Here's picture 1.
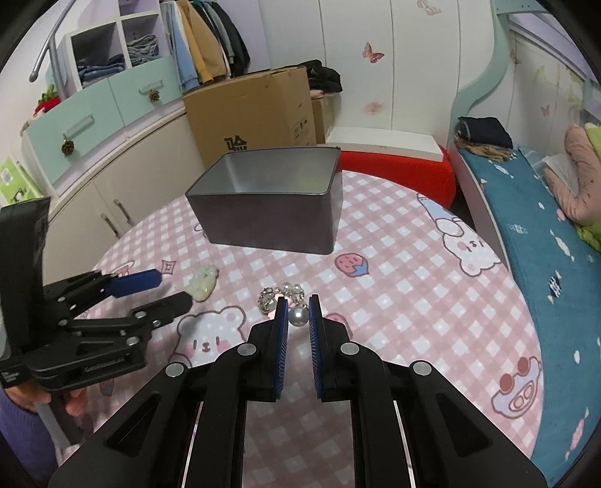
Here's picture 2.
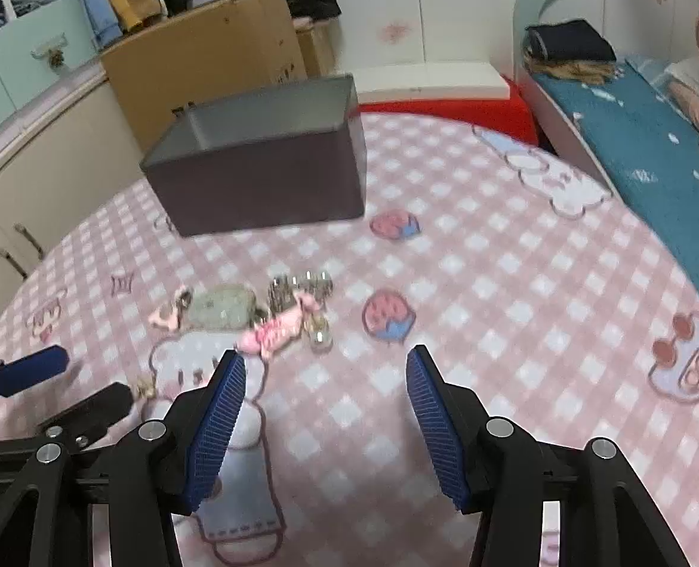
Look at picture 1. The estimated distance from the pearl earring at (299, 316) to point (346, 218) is 6 in.
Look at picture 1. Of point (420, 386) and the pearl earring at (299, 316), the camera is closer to point (420, 386).
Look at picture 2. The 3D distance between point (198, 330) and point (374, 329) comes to 4 in.
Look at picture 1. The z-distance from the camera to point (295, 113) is 31 in.
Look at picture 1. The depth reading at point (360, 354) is 3 in.
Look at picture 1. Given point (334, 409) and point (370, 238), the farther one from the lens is point (370, 238).
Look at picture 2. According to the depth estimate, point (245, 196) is 9 in from the camera.
